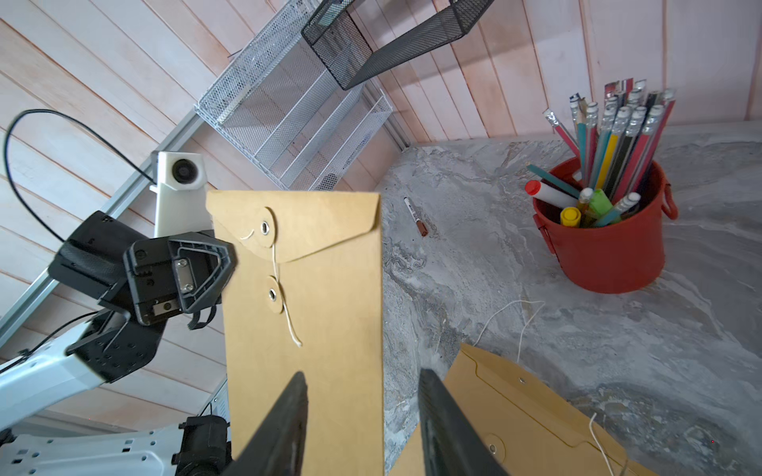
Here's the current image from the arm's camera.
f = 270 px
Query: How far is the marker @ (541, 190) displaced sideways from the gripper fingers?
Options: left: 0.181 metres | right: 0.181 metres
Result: right: 0.181 metres
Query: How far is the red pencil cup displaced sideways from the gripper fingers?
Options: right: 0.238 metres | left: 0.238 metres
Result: right: 0.238 metres
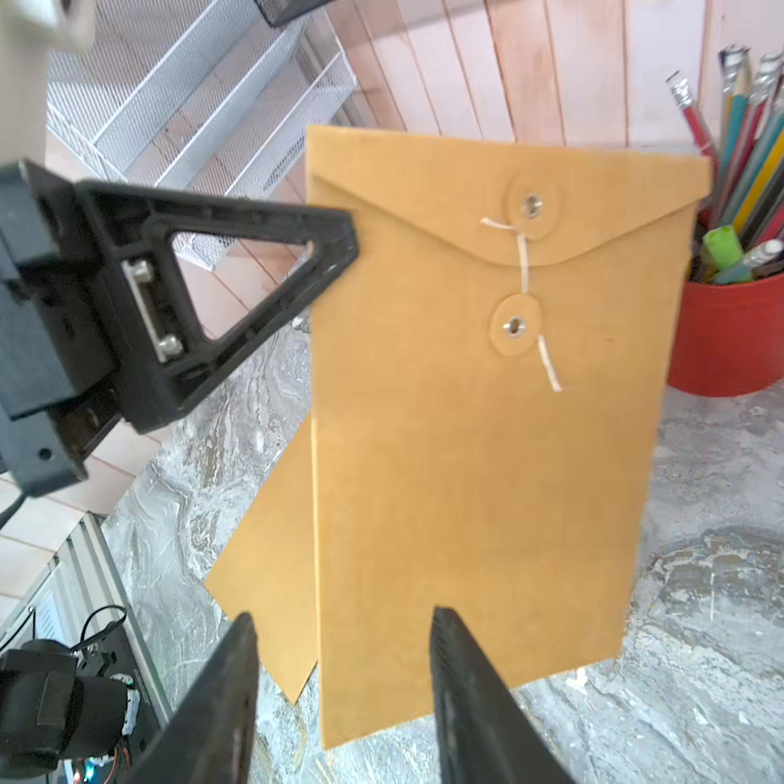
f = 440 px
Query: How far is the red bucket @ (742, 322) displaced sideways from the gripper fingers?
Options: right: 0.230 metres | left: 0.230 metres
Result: right: 0.230 metres
